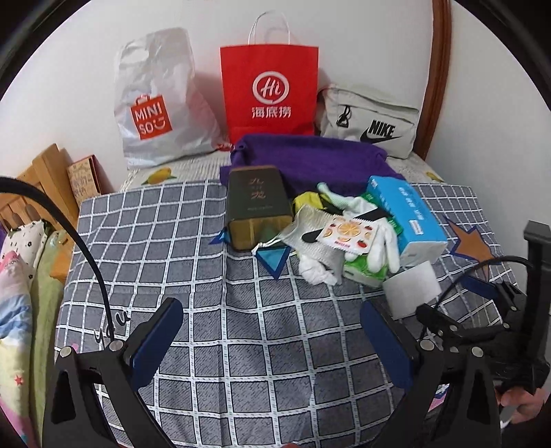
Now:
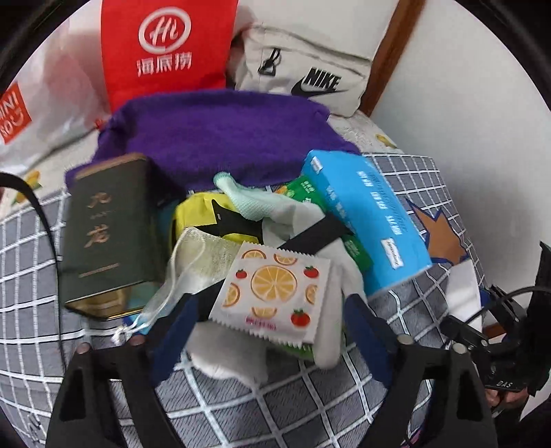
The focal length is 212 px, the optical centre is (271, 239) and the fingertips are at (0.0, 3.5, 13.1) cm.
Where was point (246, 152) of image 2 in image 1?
[331, 177]
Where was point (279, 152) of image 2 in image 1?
[353, 178]
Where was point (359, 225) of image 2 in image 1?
[396, 212]
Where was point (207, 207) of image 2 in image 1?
[312, 200]
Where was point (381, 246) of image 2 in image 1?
[409, 223]
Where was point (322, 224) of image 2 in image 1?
[376, 211]
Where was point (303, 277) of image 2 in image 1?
[364, 229]
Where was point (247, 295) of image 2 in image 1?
[335, 233]
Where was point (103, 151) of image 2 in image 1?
[237, 163]
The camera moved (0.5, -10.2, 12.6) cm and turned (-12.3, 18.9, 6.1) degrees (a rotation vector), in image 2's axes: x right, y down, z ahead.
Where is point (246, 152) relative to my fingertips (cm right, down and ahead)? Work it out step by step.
In image 1: (331, 177)
Lens distortion: small
With the camera's turn undone = (331, 177) rotated by (12.3, -18.9, -6.1) degrees = (252, 124)
Disparity in y = 124 - 152 = -28 px
Pixels from centre = 124 - 239 = -115 px
Depth = (focal length × move down - pixels from centre × move ahead) / disparity = (212 × (-10.2) - (-115) × 12.6) / (-28) = (-2162.4 - (-1449)) / (-28) = -713.4 / (-28) = 25.5 cm
Right of the camera ≈ -3.3 cm
Down from the camera ≈ -11.2 cm
From the fingertips = (right, down, depth) - fingertips = (-3.3, -11.2, 25.5) - (0.0, 3.5, 13.1) = (-3.3, -14.7, 12.4) cm
Would closing now pinch that exact spot? no
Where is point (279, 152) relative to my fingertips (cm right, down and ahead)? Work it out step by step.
In image 1: (353, 178)
Lens distortion: too large to triangulate
Estimated depth ≈ 27.5 cm
Right of the camera ≈ 1.1 cm
Down from the camera ≈ -12.1 cm
From the fingertips = (right, down, depth) - fingertips = (1.1, -12.1, 27.5) - (0.0, 3.5, 13.1) = (1.1, -15.6, 14.4) cm
Would closing now pinch that exact spot? no
